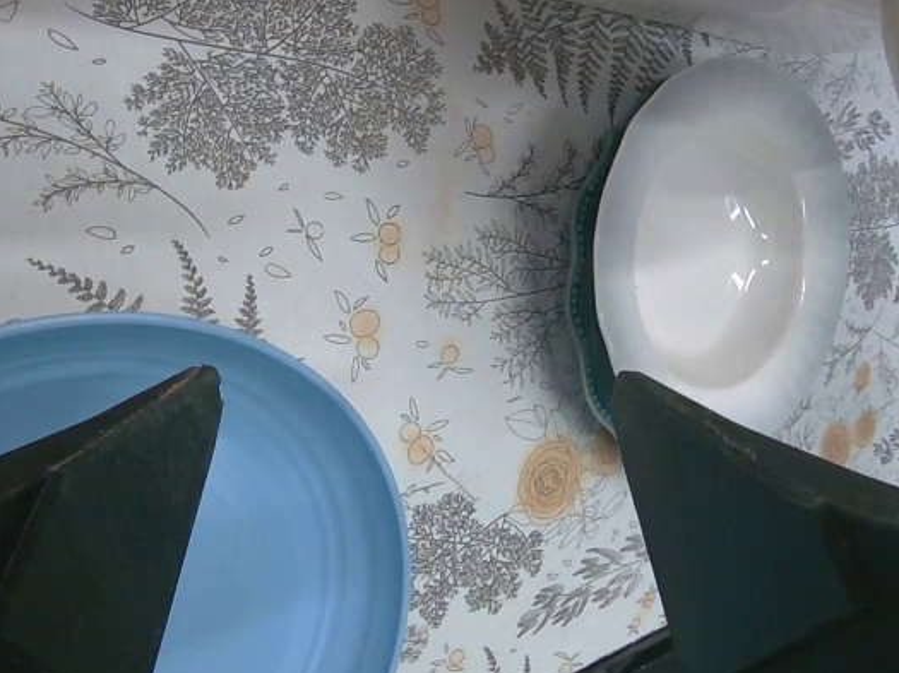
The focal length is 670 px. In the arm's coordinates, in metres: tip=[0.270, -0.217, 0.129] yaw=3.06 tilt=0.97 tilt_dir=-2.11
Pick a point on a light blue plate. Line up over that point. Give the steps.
Light blue plate: pixel (230, 540)
Where the gripper would land: (302, 356)
Gap right in the picture ~ -0.015 m
Gap up in the picture ~ -0.060 m
Picture right, in the arm's axes = (cos(yaw), sin(yaw)) = (cos(3.06), sin(3.06)) = (-0.997, 0.082)
Picture up, in the arm's axes = (-sin(yaw), cos(yaw)) = (-0.082, -0.997)
Move = gap right * picture right + gap up * picture up = -0.015 * (-0.997, 0.082) + (-0.060) * (-0.082, -0.997) = (0.020, 0.059) m
Target = tip + move = (0.270, -0.217) + (0.020, 0.059) = (0.290, -0.158) m
Length of the move = sqrt(0.020**2 + 0.059**2) = 0.062 m
Lined up to begin with (within 0.02 m)? 0.062 >= 0.02, so no
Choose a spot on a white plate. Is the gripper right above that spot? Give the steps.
White plate: pixel (726, 249)
Where the gripper would land: (302, 356)
Gap right in the picture ~ 0.242 m
Gap up in the picture ~ 0.041 m
Picture right, in the arm's axes = (cos(yaw), sin(yaw)) = (cos(3.06), sin(3.06)) = (-0.997, 0.082)
Picture up, in the arm's axes = (-sin(yaw), cos(yaw)) = (-0.082, -0.997)
Move = gap right * picture right + gap up * picture up = 0.242 * (-0.997, 0.082) + 0.041 * (-0.082, -0.997) = (-0.245, -0.021) m
Target = tip + move = (0.270, -0.217) + (-0.245, -0.021) = (0.025, -0.238) m
Length of the move = sqrt((-0.245)**2 + (-0.021)**2) = 0.246 m
Lined up (within 0.02 m)? 0.246 >= 0.02, so no
